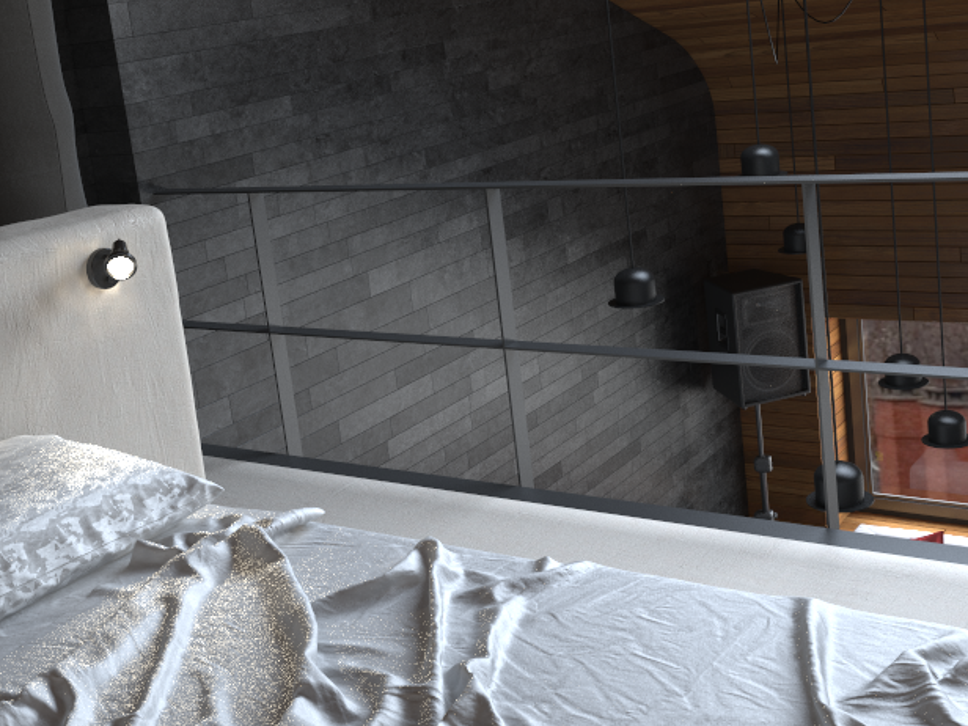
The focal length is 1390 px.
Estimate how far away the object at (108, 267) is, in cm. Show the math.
Edge pixels: (89, 279), (134, 257)
Real size ≈ 10.4 cm
Size in pixels = √((134 − 89)² + (279 − 257)²) = 50 px
Distance from the camera = focal length × real size / size in pixels = 1390 × 10.4 / 50 = 289.1 cm
